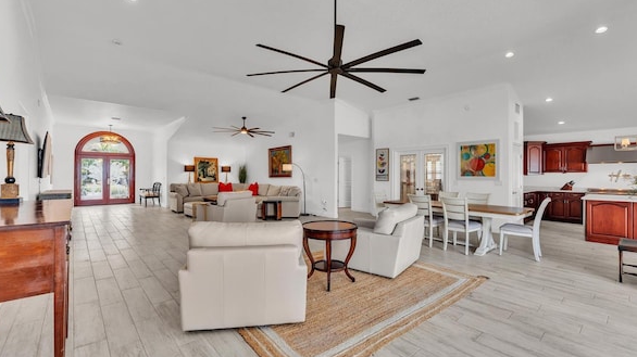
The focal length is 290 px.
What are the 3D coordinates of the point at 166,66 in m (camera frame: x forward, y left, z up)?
(5.45, 2.83, 2.09)

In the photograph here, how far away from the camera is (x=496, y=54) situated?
15.3 ft

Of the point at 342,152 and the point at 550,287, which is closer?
the point at 550,287

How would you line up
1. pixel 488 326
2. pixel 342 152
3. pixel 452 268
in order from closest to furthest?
pixel 488 326, pixel 452 268, pixel 342 152

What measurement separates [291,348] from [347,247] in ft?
5.51

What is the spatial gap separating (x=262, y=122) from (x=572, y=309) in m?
8.50

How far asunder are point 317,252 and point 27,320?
10.6 feet

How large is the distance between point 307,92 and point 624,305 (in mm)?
6278

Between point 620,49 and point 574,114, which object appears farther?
point 574,114

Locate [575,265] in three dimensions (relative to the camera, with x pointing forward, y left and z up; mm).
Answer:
(4008, -3487, -1176)

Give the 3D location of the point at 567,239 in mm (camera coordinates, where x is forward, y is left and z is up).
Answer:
(5576, -4715, -1146)

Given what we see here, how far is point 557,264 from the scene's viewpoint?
406 centimetres

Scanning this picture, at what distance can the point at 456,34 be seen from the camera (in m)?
4.03

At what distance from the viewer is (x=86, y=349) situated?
2.11 m

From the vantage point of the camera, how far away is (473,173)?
20.9 ft

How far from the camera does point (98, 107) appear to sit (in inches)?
312

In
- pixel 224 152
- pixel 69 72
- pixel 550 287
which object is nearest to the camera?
pixel 550 287

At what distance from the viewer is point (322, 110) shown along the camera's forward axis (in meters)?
7.94

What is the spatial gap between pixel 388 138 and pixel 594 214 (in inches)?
174

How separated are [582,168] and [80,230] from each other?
40.4 feet

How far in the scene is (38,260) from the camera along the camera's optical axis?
1415mm

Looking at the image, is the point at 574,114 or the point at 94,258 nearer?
the point at 94,258

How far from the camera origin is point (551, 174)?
841 centimetres
